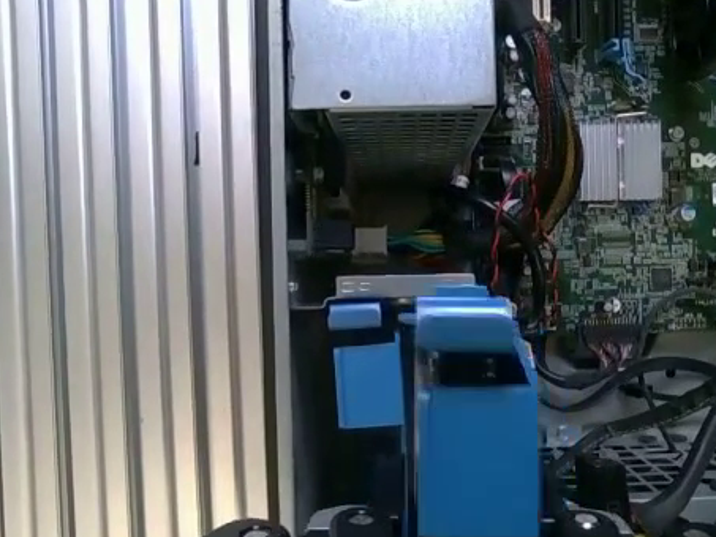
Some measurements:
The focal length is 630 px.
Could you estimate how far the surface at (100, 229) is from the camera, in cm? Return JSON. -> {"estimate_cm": 35.6}
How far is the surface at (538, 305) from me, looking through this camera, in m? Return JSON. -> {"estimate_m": 0.329}
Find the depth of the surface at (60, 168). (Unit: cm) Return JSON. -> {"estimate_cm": 35.8}
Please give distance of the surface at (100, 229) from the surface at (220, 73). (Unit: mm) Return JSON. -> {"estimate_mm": 109}
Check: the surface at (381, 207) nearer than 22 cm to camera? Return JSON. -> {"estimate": false}
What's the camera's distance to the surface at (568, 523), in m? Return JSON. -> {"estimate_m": 0.108}
